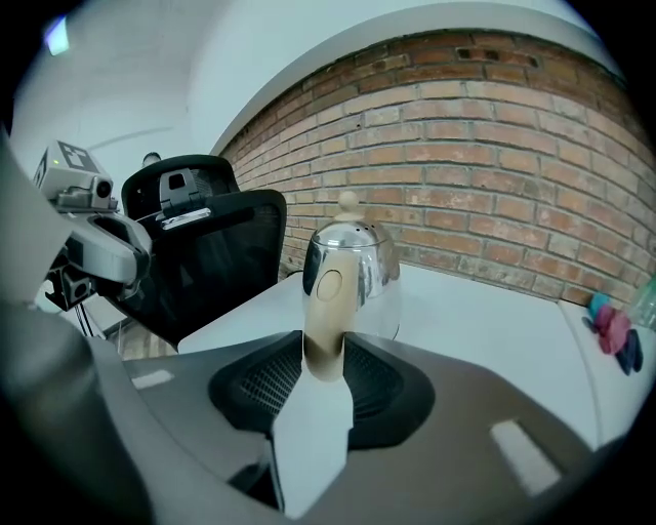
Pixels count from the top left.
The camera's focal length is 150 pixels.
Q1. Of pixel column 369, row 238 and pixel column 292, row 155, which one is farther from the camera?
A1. pixel column 292, row 155

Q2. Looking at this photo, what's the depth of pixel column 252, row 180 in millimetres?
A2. approx. 900 millimetres

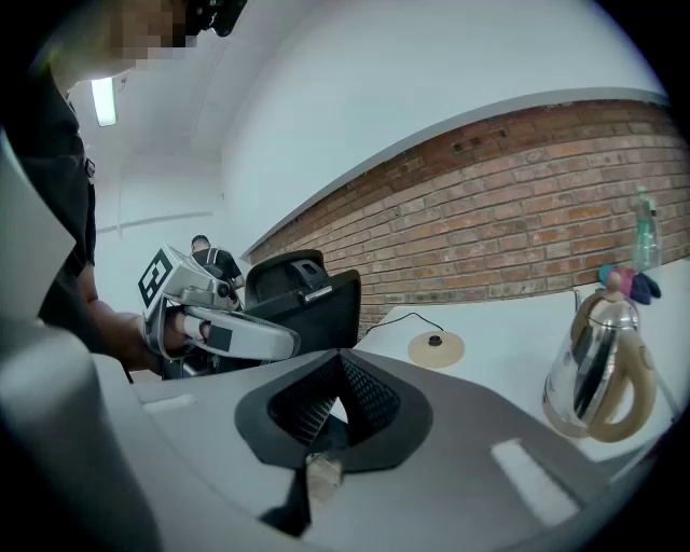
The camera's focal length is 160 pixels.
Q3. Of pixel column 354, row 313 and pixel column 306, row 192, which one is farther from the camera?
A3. pixel column 306, row 192

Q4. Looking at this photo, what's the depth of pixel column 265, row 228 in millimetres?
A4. approx. 1261 millimetres

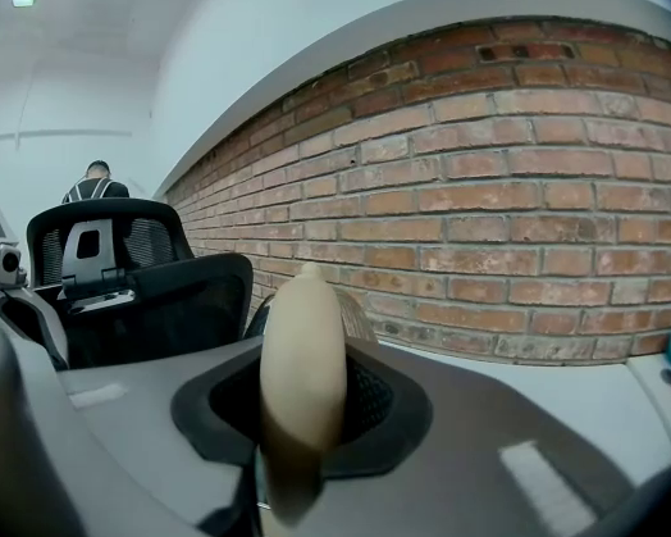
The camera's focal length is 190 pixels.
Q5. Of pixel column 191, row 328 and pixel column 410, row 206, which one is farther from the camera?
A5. pixel column 410, row 206

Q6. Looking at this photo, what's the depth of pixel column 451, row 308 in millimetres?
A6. approx. 389 millimetres

